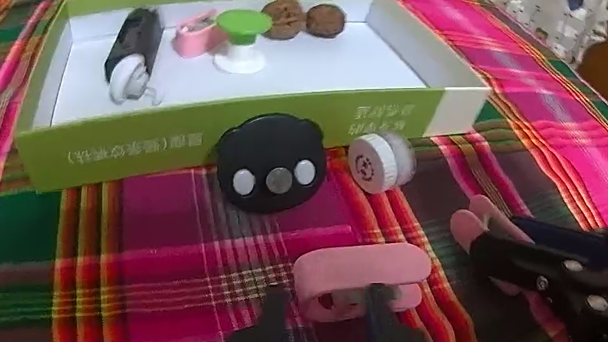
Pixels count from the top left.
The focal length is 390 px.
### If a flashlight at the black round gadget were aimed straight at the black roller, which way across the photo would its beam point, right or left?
Left

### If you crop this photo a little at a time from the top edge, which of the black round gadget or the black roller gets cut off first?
The black roller

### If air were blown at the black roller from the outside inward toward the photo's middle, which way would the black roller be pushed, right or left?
Right

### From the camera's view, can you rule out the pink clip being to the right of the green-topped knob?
No

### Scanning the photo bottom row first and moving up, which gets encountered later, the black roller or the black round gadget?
The black roller

